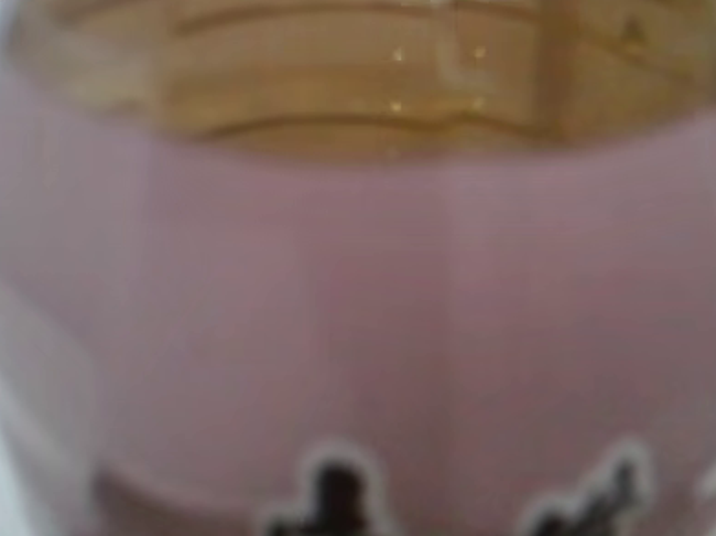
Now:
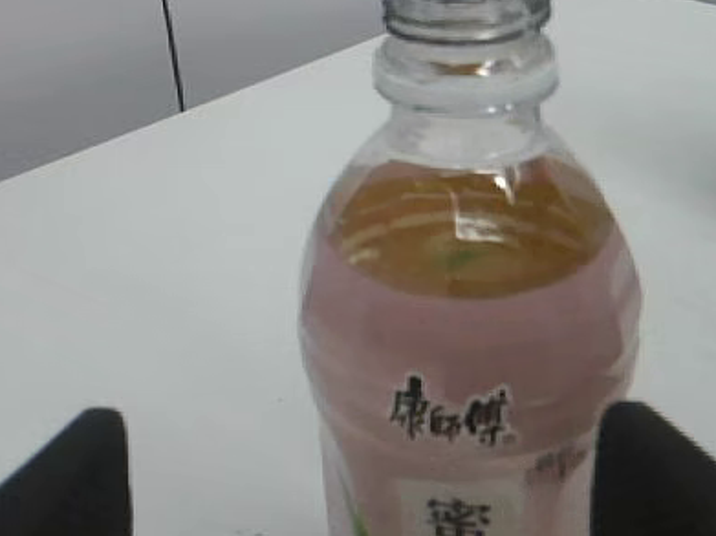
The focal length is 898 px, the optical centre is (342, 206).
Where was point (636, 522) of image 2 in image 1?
on the gripper
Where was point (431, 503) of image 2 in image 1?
out of view
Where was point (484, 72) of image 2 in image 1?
out of view
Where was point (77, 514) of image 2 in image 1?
on the gripper
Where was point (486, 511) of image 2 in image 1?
out of view
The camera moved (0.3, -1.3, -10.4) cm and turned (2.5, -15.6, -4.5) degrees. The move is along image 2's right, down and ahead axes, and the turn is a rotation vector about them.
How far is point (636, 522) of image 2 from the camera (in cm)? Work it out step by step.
Match in image 1: it moves with the camera, so can't triangulate
Depth by eye ≈ 10.4 cm
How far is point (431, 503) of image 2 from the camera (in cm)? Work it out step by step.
Match in image 1: out of view, so can't triangulate
Depth by eye ≈ 16.0 cm
